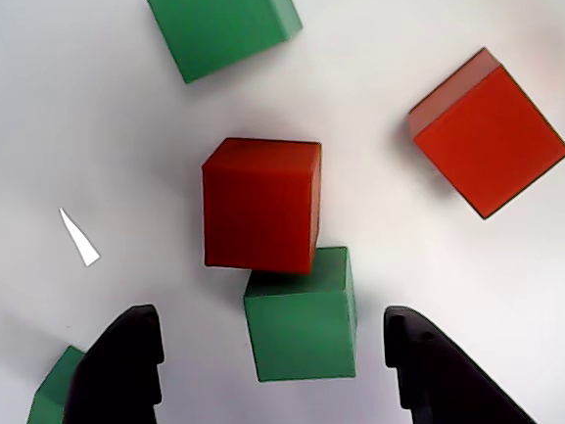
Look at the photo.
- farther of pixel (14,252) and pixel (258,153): Pixel (14,252)
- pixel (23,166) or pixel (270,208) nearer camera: Pixel (270,208)
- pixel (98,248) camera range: 125 mm
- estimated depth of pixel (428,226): 117 mm
